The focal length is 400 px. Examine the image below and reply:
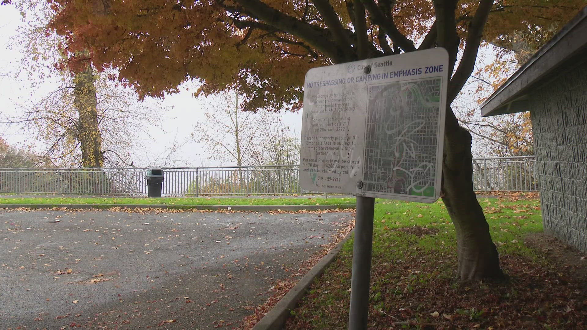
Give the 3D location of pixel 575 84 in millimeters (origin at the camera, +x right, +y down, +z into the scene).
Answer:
(3810, -1088, 5449)

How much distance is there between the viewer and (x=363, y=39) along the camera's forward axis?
3348 mm

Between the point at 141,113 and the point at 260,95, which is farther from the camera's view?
the point at 141,113

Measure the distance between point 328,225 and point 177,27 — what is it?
20.4ft

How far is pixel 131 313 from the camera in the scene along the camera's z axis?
16.0 ft

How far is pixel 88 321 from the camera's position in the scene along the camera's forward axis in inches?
182

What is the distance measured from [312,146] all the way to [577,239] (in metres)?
5.37

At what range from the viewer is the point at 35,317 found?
188 inches

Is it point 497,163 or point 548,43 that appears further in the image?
point 497,163

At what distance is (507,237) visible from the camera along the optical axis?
6.84 metres

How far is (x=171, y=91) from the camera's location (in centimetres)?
909

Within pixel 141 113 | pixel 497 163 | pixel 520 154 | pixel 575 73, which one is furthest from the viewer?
pixel 141 113

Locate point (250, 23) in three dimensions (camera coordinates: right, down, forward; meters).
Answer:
(-0.64, -2.12, 6.03)

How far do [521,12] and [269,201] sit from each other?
9.70 m

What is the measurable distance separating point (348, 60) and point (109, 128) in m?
20.5

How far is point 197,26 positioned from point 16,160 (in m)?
21.6

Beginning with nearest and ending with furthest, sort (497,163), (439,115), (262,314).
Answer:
(439,115) → (262,314) → (497,163)

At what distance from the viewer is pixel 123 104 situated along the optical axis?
70.7ft

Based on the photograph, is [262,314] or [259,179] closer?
[262,314]

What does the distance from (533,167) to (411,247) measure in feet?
33.2

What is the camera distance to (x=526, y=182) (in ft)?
47.2

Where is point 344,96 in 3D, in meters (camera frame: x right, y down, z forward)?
(0.29, -0.39, 2.31)

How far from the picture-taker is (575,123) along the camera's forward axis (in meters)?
5.61
